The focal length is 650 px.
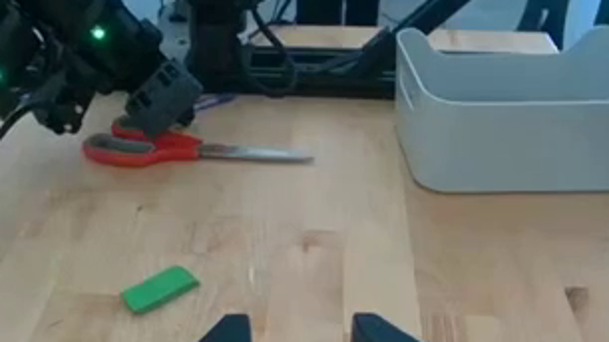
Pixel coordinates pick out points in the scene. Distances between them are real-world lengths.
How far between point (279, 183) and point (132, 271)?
14.5 centimetres

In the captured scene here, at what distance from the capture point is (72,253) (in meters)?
0.436

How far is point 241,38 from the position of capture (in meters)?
0.645

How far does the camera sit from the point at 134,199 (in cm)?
49.1

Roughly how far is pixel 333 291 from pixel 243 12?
31.7 cm

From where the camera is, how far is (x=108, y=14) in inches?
18.51

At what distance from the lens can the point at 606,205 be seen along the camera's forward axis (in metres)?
0.506

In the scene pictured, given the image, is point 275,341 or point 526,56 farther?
point 526,56

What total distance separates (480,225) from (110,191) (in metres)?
0.282

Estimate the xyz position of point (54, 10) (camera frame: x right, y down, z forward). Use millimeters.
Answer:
(-174, -111, 445)

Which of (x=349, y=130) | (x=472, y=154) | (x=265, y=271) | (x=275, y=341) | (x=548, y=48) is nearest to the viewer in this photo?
(x=275, y=341)

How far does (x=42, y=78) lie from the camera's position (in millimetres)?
458

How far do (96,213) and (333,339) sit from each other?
0.686ft

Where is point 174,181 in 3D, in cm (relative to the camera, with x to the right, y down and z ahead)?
(-10.6, 0.9, 51.3)

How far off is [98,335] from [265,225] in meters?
0.148

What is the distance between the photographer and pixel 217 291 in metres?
0.412

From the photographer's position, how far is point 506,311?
40.7cm

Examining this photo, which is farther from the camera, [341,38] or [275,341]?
[341,38]

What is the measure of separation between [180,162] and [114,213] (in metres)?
0.084

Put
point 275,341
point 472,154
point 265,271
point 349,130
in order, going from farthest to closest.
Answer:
point 349,130 → point 472,154 → point 265,271 → point 275,341

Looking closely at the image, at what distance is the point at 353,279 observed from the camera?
426 millimetres

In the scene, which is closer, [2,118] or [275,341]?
[275,341]

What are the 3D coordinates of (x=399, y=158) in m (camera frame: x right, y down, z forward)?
(0.077, -0.010, 0.552)
